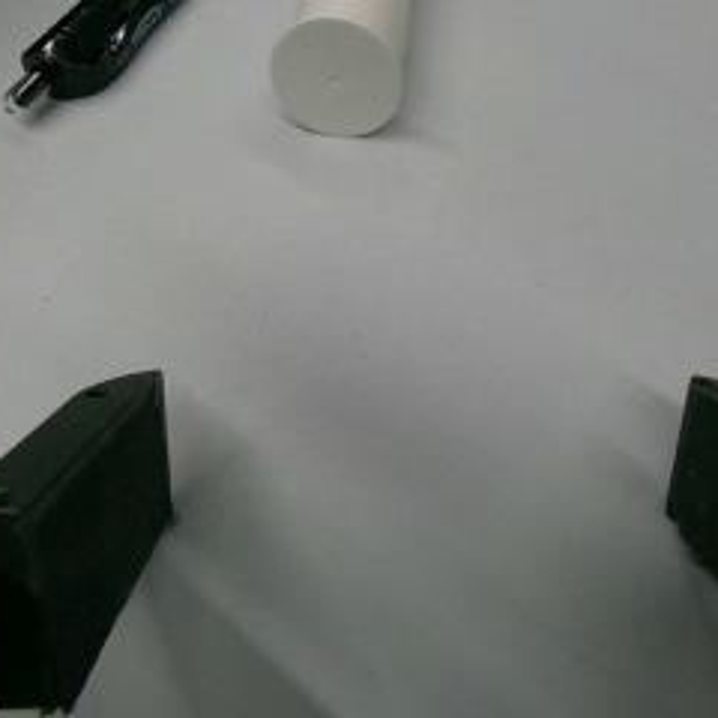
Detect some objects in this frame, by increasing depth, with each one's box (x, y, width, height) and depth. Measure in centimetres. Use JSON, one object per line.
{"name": "white cylinder", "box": [272, 0, 138, 138], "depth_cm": 12.5}
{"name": "black pen", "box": [6, 0, 176, 114], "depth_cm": 14.4}

